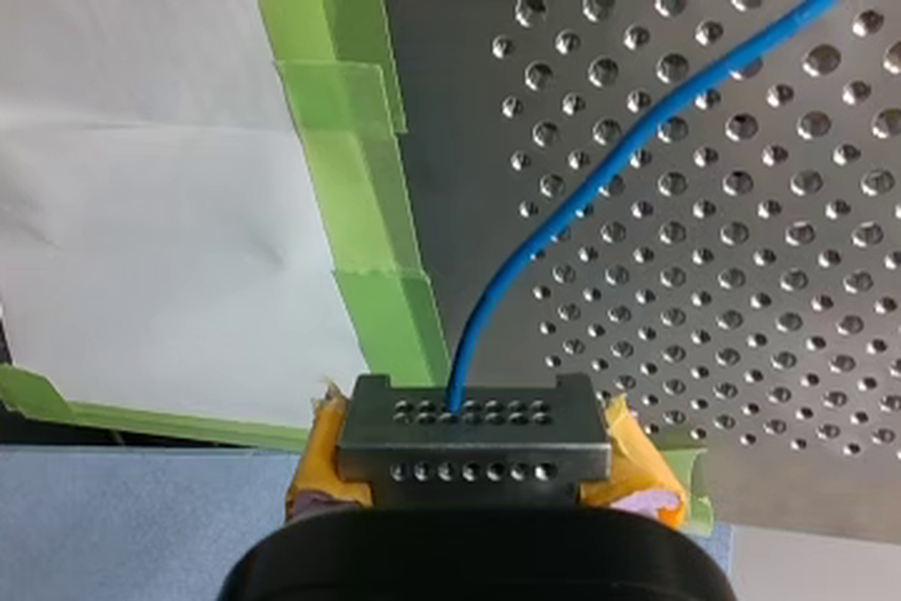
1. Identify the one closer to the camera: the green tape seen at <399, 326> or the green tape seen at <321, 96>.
the green tape seen at <321, 96>
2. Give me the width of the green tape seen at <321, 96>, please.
0.024 meters
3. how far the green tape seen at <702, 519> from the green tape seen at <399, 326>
0.181 meters
